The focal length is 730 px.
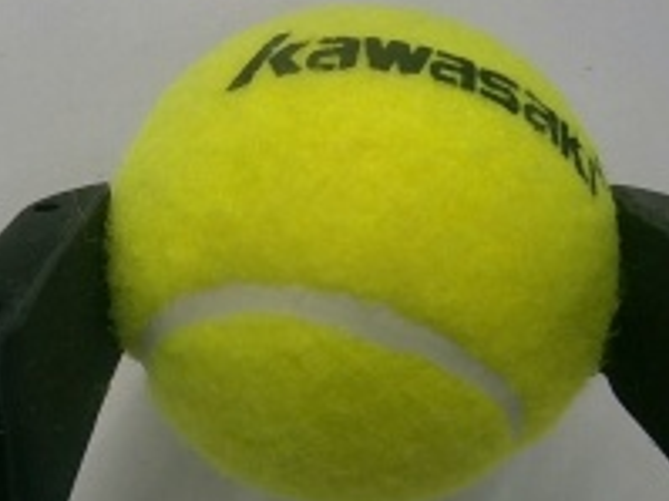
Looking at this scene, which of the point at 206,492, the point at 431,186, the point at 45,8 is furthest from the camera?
the point at 45,8

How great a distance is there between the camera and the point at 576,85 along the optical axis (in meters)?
0.169

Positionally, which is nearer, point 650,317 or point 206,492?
point 650,317

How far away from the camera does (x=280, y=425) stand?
0.290 ft

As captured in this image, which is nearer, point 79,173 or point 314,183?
point 314,183

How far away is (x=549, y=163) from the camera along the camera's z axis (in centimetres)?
9.0

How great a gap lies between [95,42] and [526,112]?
0.103m

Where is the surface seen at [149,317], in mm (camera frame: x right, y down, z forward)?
(-24, 9, 93)

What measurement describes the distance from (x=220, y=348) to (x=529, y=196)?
41mm

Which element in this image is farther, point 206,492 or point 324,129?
point 206,492

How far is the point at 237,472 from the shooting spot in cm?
9.8

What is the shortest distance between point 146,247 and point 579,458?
96mm

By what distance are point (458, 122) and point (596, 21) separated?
0.355ft

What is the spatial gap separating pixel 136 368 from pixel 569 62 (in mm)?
117

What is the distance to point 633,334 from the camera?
10.0 centimetres

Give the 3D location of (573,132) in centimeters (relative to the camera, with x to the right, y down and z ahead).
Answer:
(3.1, -1.5, 9.7)

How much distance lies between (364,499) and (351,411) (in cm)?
1.6

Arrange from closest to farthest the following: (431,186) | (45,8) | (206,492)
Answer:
(431,186) < (206,492) < (45,8)

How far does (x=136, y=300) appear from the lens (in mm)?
95

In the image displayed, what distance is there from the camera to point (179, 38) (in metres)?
0.160

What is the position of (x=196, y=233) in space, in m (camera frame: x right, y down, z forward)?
(-0.016, -0.002, 0.087)

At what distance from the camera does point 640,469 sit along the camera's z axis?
14.2cm

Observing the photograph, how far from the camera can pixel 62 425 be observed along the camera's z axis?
86mm
